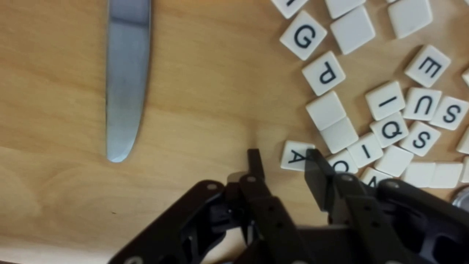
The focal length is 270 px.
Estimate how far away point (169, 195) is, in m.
0.182
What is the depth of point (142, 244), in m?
0.086
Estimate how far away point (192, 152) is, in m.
0.170
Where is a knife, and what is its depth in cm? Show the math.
Location: (126, 92)
Opposite edges: (105, 80), (147, 81)
Apparent size = sqrt((147 - 105)**2 + (81 - 80)**2) = 42 px
Physical size ~ 2.3 cm
Distance from the camera = focal length * physical size / apparent size = 270 * 2.3 / 42 = 14.8 cm
